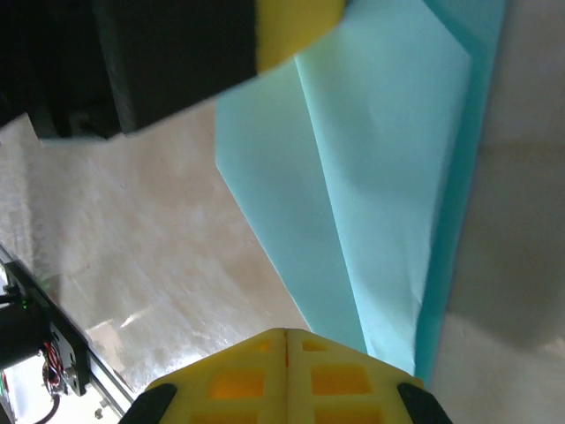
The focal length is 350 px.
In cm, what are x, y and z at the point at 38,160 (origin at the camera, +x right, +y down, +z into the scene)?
(-20.9, -4.7, 29.4)

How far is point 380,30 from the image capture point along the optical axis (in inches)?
3.79

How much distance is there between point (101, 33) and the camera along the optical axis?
0.071 m

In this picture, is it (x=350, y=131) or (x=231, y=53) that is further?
(x=350, y=131)

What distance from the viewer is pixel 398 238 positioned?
0.351 feet

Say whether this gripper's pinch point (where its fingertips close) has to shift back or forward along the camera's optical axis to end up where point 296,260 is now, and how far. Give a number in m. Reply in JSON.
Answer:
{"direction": "forward", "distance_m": 0.042}

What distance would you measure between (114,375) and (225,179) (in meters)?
0.244

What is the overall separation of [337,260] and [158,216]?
113 millimetres

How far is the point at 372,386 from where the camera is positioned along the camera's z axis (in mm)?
63

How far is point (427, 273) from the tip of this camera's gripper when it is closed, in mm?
48

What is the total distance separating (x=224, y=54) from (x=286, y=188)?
0.061 meters

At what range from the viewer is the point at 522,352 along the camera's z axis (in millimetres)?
92

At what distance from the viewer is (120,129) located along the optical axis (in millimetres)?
85

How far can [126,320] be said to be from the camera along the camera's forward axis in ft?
0.825

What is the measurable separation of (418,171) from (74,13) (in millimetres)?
92

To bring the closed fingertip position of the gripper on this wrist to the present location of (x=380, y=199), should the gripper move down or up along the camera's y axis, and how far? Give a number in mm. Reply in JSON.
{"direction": "up", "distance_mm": 40}

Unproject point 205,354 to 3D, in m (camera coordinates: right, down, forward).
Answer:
(-0.043, 0.078, 0.194)

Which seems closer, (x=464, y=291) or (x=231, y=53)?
(x=231, y=53)

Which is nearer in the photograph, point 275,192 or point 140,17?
point 140,17

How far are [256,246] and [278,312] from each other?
30 mm

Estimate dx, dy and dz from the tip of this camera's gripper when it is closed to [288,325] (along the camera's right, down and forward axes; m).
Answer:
(0.002, 0.011, 0.054)

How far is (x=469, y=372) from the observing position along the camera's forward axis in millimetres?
103

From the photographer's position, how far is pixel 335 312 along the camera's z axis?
0.424 ft

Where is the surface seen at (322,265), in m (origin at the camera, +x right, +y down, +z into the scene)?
(0.015, 0.018, 0.128)

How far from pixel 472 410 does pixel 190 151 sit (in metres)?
0.146

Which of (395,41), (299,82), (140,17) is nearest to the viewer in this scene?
(140,17)

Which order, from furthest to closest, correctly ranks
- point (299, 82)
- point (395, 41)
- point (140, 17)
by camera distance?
point (299, 82) → point (395, 41) → point (140, 17)
